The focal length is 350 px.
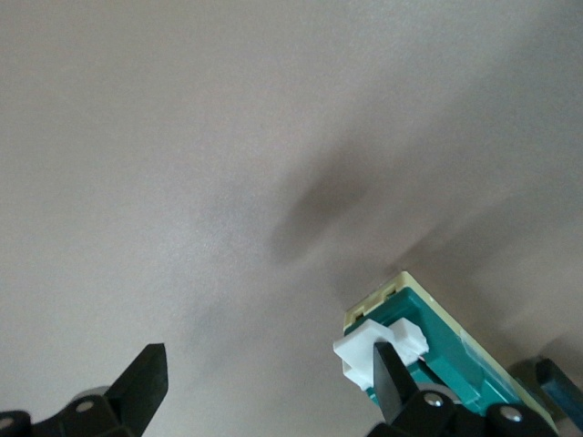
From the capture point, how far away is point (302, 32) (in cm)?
15.7

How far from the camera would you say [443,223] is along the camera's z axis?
172 mm

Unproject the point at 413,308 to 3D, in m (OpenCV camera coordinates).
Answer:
(0.056, 0.041, 0.165)

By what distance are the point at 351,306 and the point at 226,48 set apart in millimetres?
149

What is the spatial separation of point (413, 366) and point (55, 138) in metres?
0.228

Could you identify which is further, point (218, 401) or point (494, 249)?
point (218, 401)

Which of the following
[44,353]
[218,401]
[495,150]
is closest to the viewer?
[495,150]

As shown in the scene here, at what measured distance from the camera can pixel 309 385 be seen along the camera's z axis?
0.226 meters

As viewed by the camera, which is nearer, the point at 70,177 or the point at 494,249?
the point at 494,249

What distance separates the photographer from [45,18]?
18.1 centimetres

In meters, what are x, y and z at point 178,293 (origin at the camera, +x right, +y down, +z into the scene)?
(-0.074, 0.047, 0.224)

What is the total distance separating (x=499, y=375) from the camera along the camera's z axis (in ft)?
0.577

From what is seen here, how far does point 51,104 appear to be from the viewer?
197mm

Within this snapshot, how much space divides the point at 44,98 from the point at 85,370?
7.92 inches

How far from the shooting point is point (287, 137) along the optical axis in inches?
6.89

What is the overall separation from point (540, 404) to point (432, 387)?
9.1cm

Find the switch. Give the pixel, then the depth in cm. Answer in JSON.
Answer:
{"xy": [446, 356], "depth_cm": 15.0}

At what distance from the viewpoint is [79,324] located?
0.254m
